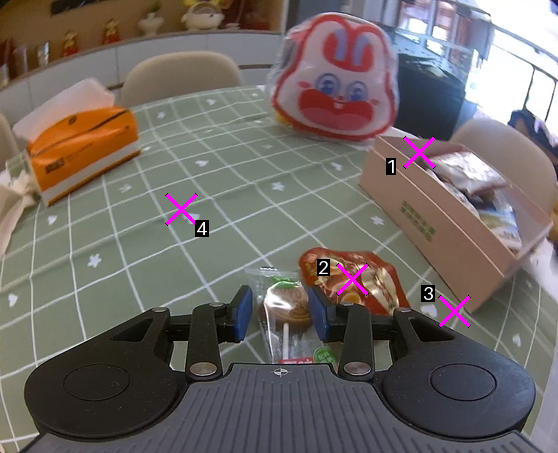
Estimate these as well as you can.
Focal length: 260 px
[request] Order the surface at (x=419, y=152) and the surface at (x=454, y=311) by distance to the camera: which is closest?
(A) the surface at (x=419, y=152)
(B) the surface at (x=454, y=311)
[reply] B
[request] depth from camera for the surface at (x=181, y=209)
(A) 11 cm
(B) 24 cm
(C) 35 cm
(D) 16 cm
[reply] B
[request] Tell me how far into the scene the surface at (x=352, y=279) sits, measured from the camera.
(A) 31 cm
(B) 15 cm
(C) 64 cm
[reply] B
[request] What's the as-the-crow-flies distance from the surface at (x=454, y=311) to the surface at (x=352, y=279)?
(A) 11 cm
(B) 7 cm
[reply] A
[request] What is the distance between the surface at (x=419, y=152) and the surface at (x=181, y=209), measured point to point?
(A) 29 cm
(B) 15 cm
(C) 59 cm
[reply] A
